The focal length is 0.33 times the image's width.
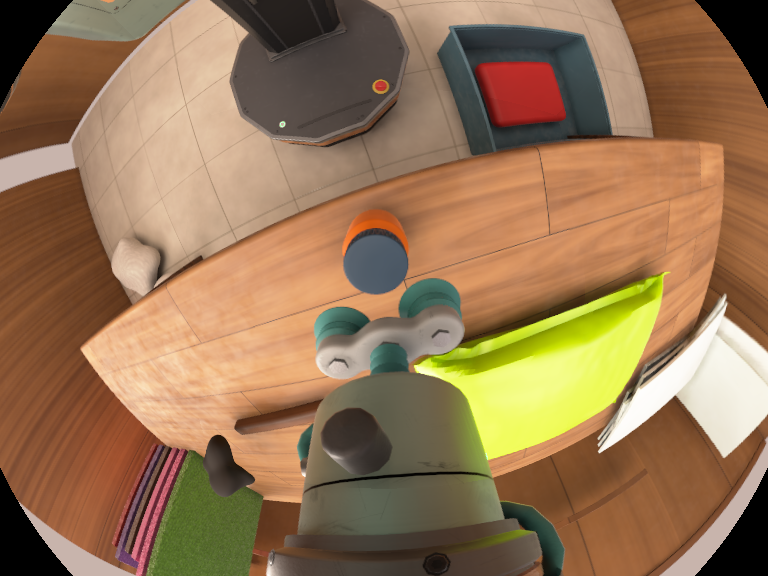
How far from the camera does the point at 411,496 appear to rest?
1.40 inches

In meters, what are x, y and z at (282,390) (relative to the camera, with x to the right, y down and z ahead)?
(-0.175, 0.176, 0.392)

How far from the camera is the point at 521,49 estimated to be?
2.092ft

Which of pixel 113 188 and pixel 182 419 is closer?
pixel 182 419

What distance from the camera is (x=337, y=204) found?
261 mm

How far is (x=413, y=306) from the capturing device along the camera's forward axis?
0.120 metres

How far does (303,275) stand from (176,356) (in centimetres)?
33.7

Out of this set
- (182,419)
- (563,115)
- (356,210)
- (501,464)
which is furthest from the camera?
(563,115)

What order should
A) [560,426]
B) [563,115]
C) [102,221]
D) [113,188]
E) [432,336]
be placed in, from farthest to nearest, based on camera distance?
[102,221] → [113,188] → [563,115] → [560,426] → [432,336]

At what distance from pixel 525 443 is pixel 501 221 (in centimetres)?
42.6

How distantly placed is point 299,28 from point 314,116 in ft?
0.921

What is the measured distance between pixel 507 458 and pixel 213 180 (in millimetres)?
1519

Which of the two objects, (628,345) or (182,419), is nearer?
(628,345)

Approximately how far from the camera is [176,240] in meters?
0.989

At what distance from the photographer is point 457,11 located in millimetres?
575

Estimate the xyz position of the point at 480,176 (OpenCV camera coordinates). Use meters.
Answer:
(0.106, -0.123, 0.249)

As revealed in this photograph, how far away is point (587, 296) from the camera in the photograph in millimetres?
327

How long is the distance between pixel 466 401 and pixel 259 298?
1.008 feet

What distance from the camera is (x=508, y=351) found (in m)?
0.296

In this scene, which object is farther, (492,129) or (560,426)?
(492,129)

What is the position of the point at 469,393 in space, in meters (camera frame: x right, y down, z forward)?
(0.110, 0.136, 0.297)

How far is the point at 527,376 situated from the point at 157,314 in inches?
23.12

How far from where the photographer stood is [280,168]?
891 mm
